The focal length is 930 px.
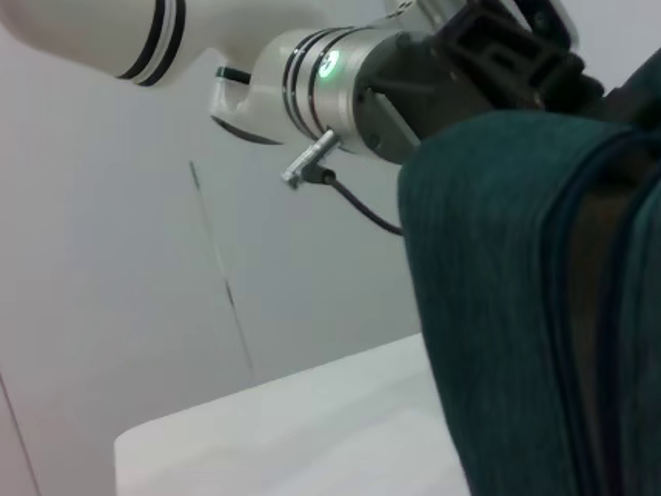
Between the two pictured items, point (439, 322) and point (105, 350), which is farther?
point (105, 350)

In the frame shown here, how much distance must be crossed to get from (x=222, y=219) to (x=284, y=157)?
142 mm

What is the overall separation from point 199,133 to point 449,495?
109.8 centimetres

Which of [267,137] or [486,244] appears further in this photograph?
[267,137]

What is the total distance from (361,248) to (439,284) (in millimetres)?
1335

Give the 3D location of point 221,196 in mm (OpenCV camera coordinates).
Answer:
(-177, -84, 1517)

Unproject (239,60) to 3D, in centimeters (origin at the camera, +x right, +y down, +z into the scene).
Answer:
(-5.1, -10.5, 52.7)

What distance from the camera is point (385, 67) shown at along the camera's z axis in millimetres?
377

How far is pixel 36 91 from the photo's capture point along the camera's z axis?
1.47 m

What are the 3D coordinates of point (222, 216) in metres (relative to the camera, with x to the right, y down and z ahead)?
(-0.175, -0.051, 1.522)

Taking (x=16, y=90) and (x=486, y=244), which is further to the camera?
(x=16, y=90)

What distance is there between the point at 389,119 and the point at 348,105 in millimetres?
20

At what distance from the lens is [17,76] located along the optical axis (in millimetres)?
1459

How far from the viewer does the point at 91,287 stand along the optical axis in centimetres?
151.7

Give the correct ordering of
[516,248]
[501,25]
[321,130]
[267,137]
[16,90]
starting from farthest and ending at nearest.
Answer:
[16,90], [267,137], [321,130], [501,25], [516,248]

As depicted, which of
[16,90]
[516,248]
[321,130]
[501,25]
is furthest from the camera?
[16,90]

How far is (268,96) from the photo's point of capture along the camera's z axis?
1.572ft

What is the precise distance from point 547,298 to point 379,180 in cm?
134.9

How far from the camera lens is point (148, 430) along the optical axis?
29.23 inches

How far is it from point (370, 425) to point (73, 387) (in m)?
1.02

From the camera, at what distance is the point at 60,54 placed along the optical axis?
19.13 inches

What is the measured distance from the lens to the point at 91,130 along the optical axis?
4.865ft

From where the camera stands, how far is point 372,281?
5.093 feet
